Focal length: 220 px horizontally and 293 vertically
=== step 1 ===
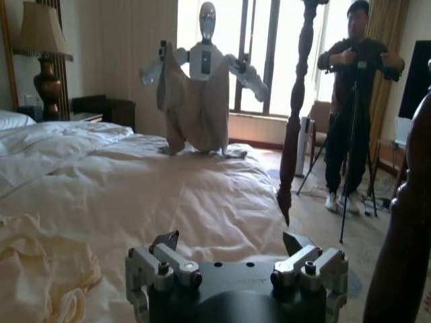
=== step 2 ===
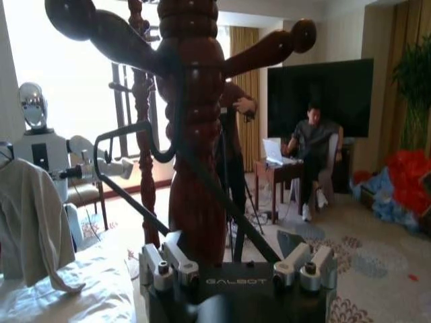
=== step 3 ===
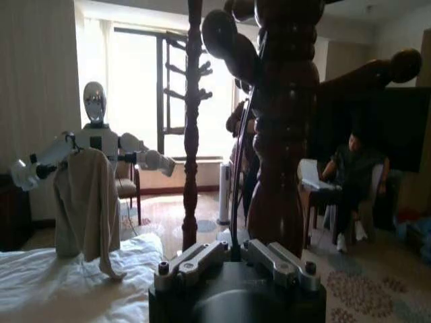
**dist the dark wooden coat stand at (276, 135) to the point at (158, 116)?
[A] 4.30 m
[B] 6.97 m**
[A] 4.30 m

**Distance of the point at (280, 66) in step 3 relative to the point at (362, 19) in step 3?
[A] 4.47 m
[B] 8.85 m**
[A] 4.47 m

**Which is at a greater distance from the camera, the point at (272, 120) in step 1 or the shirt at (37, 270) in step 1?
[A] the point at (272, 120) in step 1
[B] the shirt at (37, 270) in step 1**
[A] the point at (272, 120) in step 1

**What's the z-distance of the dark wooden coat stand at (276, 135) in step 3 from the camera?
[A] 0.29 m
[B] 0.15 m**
[A] 0.29 m

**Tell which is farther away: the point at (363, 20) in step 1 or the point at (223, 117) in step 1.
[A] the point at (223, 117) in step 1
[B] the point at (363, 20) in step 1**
[B] the point at (363, 20) in step 1

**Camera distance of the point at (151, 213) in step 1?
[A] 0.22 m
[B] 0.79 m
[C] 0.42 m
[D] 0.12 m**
[B] 0.79 m

